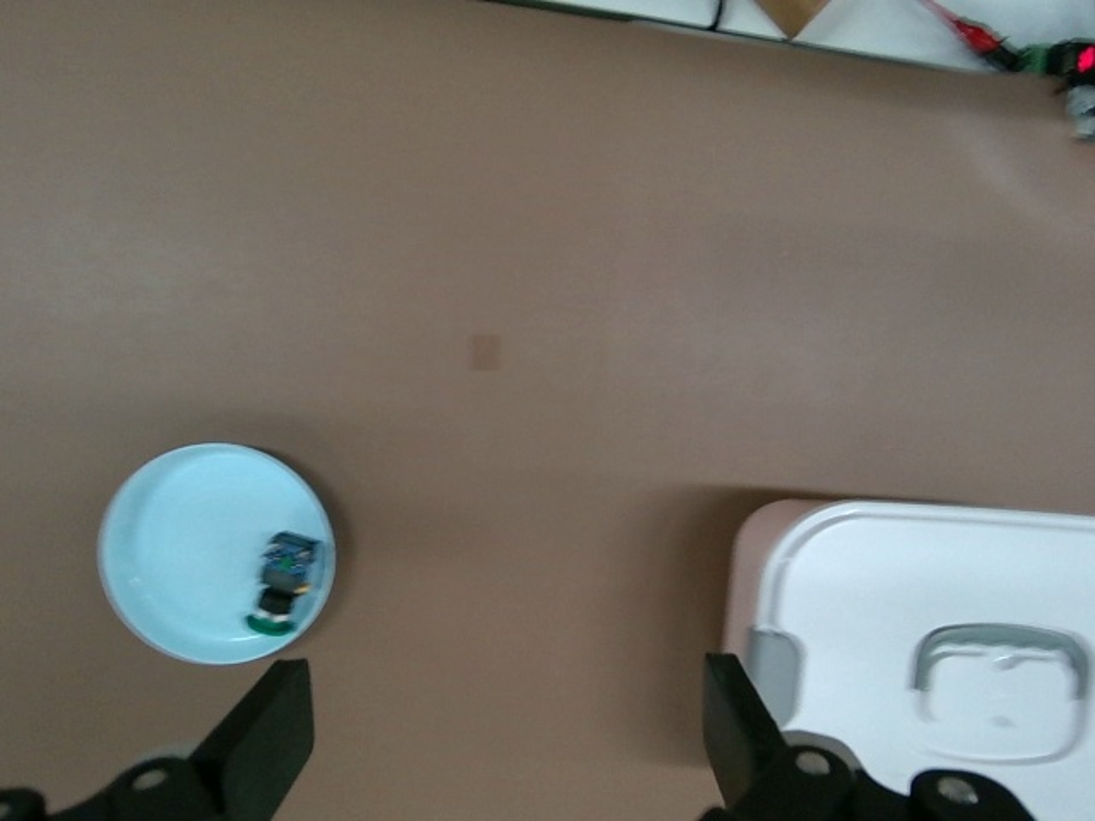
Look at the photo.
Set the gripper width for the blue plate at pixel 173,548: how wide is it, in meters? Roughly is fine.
About 0.19 meters
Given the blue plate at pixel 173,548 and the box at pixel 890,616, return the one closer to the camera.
The box
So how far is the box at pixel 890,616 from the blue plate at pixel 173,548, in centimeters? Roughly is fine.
About 55 centimeters
